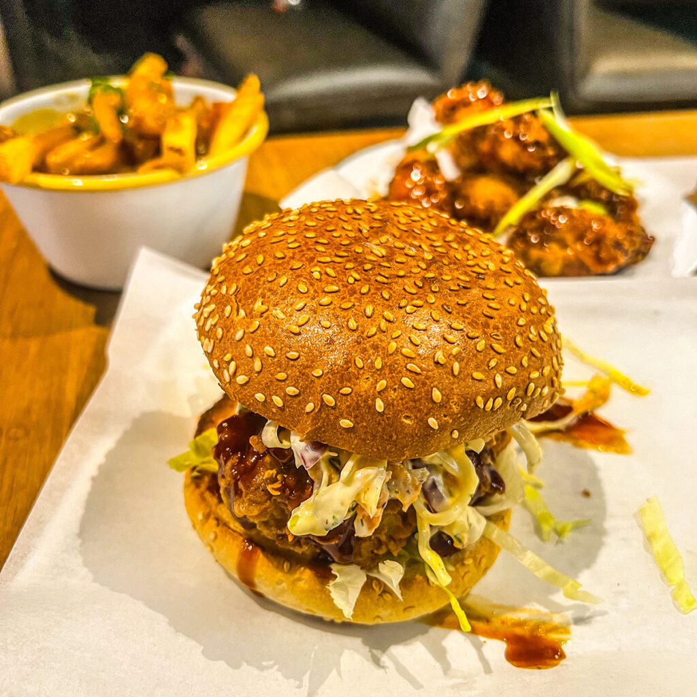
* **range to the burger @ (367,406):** 10 inches
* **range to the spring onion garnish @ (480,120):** 18 inches
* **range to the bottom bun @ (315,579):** 11 inches
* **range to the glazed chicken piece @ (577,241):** 17 inches
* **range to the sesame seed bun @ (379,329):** 10 inches
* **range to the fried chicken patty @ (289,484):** 11 inches
